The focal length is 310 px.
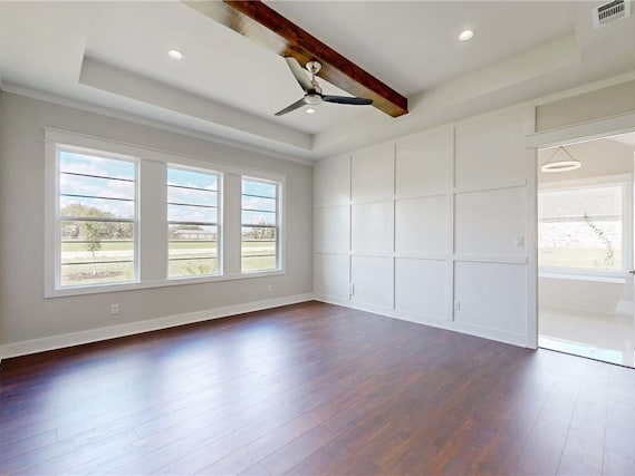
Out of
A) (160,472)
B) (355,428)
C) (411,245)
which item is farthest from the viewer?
(411,245)

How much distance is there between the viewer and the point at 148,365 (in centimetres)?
313

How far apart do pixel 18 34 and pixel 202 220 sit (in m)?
2.87

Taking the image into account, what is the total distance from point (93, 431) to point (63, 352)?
1954mm

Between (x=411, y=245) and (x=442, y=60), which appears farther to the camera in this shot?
(x=411, y=245)

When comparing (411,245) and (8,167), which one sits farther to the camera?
(411,245)

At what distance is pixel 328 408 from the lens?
234 cm

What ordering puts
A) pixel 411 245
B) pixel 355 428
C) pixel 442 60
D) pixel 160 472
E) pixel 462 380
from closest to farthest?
pixel 160 472 < pixel 355 428 < pixel 462 380 < pixel 442 60 < pixel 411 245

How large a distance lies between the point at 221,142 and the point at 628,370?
5842 millimetres

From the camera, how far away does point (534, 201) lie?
11.7 feet

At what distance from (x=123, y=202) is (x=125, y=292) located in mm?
1223

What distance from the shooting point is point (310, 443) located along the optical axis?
6.36 feet

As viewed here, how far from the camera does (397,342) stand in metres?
3.80

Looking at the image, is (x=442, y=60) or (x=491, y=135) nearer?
(x=442, y=60)

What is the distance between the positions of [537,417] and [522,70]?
3216 millimetres

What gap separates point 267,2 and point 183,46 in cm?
110

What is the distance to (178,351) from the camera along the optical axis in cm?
350

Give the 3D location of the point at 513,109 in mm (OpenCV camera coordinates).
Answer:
(2421, -1581, 3736)

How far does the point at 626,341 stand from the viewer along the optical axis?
3.77 meters

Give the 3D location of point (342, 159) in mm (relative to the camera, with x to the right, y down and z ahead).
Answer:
(483, -1522, 5941)

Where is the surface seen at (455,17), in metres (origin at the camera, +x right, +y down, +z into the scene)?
(1.20, -1.91, 2.63)

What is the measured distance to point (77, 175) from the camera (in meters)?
3.85

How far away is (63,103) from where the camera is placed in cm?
365
